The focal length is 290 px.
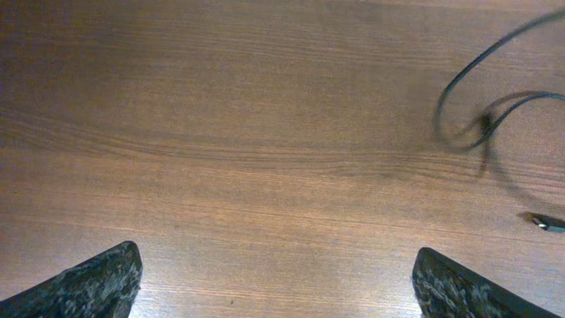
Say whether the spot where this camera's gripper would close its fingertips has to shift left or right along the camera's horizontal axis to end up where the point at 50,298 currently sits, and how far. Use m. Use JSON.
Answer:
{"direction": "left", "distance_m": 0.048}

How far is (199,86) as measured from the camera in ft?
1.414

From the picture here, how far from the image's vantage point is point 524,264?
374mm

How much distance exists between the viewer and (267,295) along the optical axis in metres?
0.376

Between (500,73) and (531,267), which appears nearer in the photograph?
(531,267)

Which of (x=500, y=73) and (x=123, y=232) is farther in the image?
(x=500, y=73)

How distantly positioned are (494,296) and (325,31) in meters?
0.442

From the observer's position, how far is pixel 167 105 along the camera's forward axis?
42.7 centimetres

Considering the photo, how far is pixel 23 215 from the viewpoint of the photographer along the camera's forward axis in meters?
0.403

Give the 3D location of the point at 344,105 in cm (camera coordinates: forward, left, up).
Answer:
(41.9, -9.0, 7.9)

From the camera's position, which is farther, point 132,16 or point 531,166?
point 132,16

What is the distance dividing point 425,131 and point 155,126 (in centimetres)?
39.1

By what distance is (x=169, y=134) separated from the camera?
0.419 metres

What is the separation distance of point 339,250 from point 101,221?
0.332 meters

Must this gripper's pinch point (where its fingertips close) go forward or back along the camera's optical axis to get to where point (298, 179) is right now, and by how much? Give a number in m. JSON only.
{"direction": "forward", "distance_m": 0.306}

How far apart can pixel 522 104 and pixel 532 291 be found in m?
0.256

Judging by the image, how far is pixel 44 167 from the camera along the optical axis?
41.5cm

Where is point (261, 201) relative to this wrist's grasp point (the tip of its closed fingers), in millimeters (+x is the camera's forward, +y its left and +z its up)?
(302, 29, -25)

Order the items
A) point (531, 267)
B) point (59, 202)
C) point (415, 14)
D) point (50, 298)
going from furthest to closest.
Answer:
1. point (415, 14)
2. point (59, 202)
3. point (531, 267)
4. point (50, 298)

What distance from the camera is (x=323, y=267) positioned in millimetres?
380

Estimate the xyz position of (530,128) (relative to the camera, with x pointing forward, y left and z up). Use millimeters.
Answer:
(405, -353, 44)

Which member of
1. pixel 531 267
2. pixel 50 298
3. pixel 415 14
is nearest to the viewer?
pixel 50 298

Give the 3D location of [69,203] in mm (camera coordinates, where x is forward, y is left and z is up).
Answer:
(404, 305, -63)

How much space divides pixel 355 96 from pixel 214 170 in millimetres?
231

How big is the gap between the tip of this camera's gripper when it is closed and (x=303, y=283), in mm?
312

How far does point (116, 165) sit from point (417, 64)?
0.466m

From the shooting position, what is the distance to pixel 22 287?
1.266 feet
